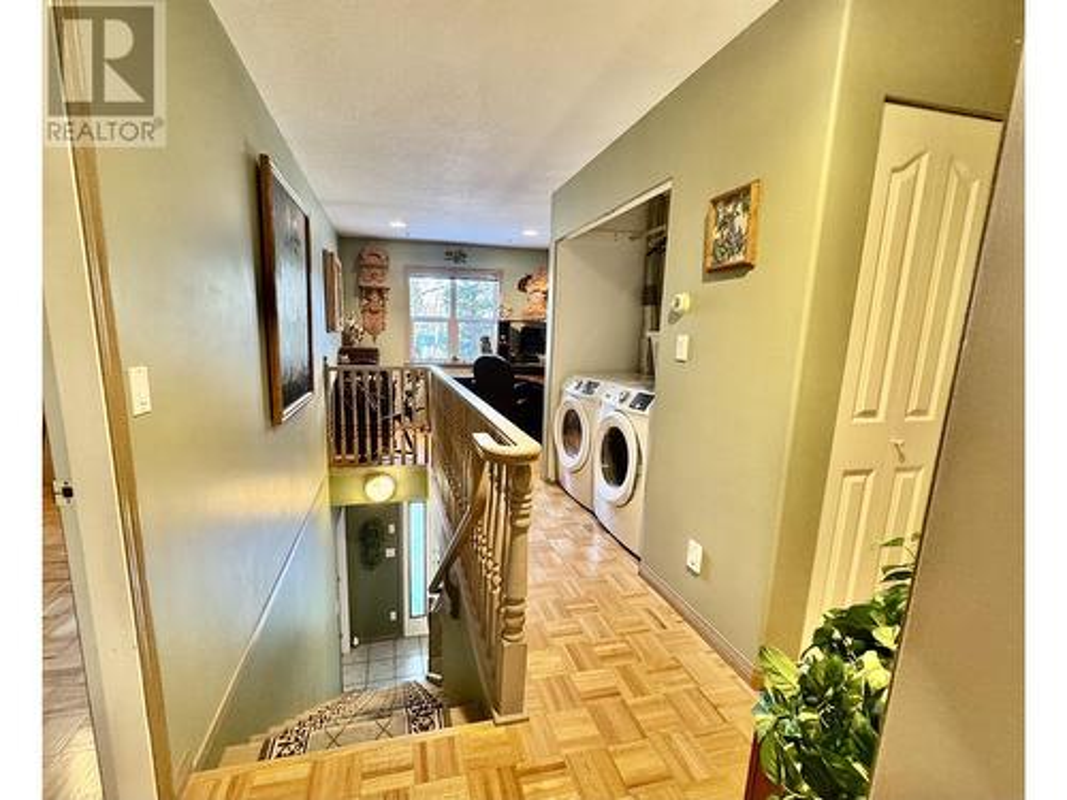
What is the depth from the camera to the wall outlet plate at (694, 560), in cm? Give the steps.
Edge pixels: (695, 540), (693, 575)
Real size across the line of sight: about 15.4 cm
Size in pixels = sqrt((695 - 693)^2 + (575 - 540)^2) = 35 px
Focal length: about 450 px
Depth = focal length * real size / size in pixels = 450 * 15.4 / 35 = 198.0 cm
